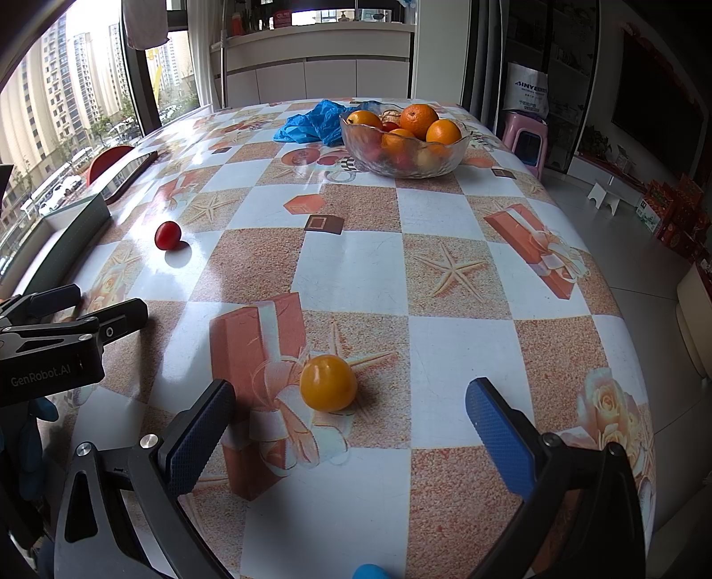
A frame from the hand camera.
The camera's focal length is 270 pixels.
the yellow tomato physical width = 0.023 metres
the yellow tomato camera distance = 0.098 metres
